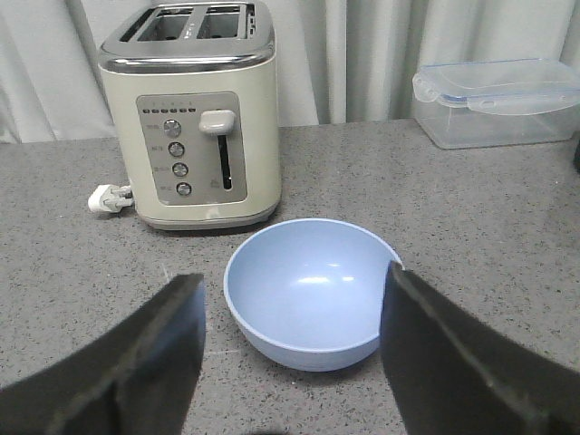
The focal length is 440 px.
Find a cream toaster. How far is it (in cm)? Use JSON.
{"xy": [188, 68], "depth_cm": 35.1}
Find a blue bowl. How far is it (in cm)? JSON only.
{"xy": [304, 280], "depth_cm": 38.3}
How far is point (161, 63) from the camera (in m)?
0.349
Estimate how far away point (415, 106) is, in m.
0.639
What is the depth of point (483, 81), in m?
0.576
